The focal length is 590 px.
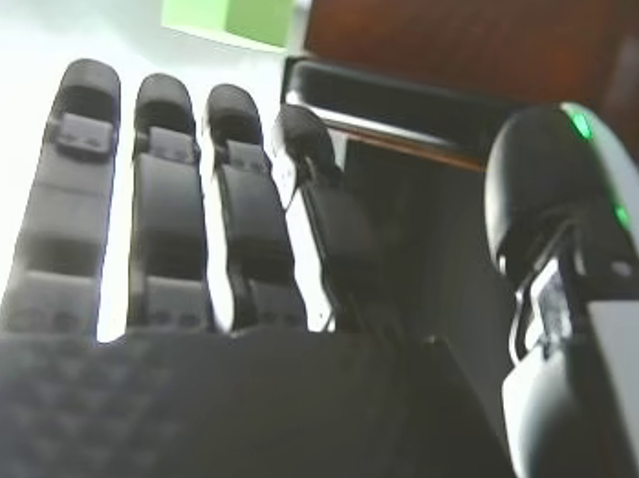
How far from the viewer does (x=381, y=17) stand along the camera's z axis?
0.724 ft

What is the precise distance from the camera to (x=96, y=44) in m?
0.419

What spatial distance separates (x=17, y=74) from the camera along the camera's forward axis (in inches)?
15.54

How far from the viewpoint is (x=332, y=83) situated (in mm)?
217

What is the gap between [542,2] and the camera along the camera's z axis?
191mm

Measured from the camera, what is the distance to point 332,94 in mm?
217

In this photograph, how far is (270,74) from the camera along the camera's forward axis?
524 mm

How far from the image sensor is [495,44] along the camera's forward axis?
0.200 meters

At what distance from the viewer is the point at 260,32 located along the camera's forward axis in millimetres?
332
